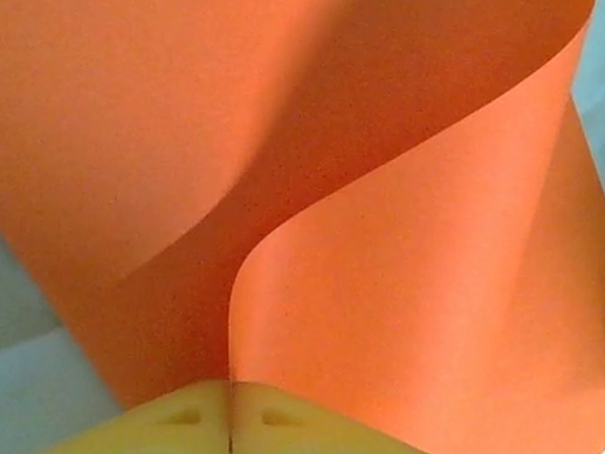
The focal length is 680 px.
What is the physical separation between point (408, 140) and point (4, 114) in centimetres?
6.3

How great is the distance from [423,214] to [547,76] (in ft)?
0.111

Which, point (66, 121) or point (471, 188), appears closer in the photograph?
point (66, 121)

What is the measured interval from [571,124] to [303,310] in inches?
2.57

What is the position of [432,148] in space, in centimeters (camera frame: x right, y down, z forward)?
(2.1, -1.3, 11.4)

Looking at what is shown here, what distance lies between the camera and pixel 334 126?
0.346ft

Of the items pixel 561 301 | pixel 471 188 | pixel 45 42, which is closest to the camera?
pixel 45 42

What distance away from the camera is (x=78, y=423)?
0.093 meters

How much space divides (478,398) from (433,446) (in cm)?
1.3

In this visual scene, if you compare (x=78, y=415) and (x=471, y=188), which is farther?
(x=471, y=188)

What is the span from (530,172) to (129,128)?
0.240 feet

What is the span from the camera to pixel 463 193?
0.118 metres

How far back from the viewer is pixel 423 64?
112 millimetres

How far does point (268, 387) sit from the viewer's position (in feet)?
0.294

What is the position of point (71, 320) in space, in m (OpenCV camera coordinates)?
(-0.031, 0.013, 0.090)

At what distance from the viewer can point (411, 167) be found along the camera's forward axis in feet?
0.371

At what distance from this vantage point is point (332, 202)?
0.107m

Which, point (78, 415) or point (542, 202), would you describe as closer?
point (78, 415)

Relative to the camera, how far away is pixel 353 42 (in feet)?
0.342

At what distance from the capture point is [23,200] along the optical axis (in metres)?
0.083

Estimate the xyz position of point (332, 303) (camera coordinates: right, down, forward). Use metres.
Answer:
(0.005, 0.012, 0.110)

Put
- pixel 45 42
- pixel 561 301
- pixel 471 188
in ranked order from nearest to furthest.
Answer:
pixel 45 42 → pixel 471 188 → pixel 561 301

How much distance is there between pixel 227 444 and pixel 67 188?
3.8 cm
